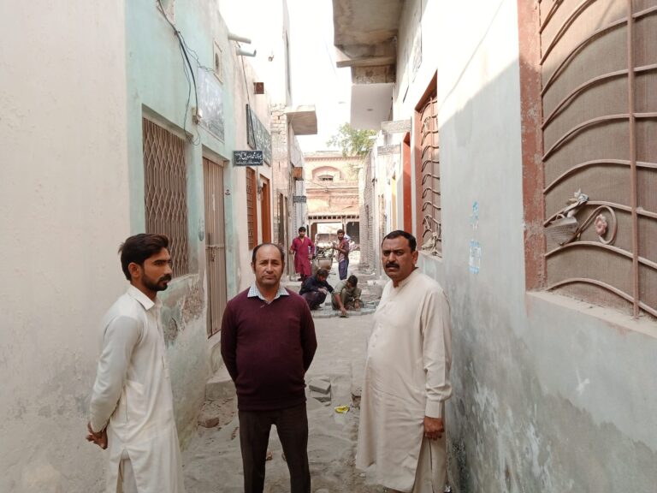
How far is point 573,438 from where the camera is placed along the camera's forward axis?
164cm

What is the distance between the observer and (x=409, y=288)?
9.46 ft

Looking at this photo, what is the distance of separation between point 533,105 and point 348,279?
26.3ft

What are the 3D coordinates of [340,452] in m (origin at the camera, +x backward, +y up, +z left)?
(-4.22, -1.71, -0.10)

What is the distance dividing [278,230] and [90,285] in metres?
10.3

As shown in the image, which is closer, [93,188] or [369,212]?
[93,188]

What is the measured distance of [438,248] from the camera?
15.4ft

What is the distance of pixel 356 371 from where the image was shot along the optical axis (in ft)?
20.1

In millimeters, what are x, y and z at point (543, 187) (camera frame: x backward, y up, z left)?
(-2066, 242, -875)

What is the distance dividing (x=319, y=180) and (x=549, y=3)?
3985cm

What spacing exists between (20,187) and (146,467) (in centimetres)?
133

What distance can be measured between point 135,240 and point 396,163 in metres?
6.69

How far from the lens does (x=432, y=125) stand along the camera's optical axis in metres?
4.85

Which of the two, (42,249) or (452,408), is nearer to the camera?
(42,249)

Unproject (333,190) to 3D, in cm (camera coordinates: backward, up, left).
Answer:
(-3459, 381, -32)

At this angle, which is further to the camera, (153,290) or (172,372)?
(172,372)

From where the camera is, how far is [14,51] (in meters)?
2.22

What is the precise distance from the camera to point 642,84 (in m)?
1.42

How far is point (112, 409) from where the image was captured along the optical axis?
6.79ft

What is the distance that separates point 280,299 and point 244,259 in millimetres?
4527

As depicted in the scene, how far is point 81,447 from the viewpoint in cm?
268

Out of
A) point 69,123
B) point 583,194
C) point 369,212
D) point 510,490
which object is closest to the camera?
point 583,194

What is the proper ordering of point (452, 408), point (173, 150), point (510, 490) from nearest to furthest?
point (510, 490) < point (452, 408) < point (173, 150)
